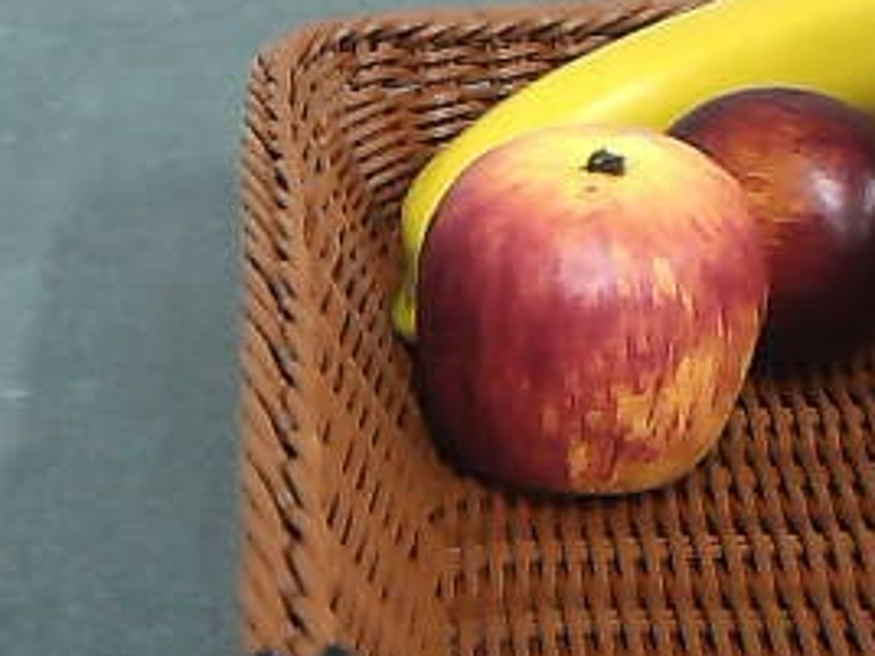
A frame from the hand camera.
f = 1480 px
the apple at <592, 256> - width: 6.7 centimetres
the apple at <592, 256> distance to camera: 27.6 centimetres
